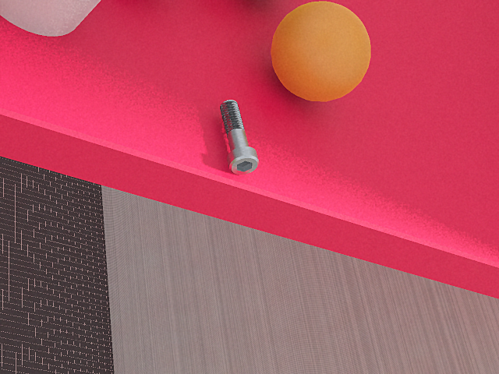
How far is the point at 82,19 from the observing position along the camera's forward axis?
515mm

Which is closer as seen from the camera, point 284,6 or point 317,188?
point 317,188

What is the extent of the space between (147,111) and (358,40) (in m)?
0.130

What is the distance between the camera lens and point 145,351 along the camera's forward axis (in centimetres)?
129.5

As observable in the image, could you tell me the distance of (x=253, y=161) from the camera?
0.523 meters

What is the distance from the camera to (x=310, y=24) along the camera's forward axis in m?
0.569

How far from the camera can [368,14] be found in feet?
2.362

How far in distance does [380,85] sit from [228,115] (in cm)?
16.5

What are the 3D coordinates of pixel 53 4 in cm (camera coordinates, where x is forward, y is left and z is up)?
(49.0, 9.2, 8.6)

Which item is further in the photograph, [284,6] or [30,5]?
[284,6]

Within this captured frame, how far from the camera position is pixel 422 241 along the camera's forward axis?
59.1cm

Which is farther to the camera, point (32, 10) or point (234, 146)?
point (234, 146)

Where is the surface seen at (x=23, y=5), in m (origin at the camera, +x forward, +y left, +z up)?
(0.492, 0.106, 0.085)

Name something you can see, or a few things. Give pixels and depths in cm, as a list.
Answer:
- bolt [238, 140]: 52.8 cm

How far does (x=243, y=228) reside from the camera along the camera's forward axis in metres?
1.175

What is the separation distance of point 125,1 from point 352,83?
133 millimetres

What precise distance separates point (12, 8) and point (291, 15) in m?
0.161

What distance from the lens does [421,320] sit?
0.892m
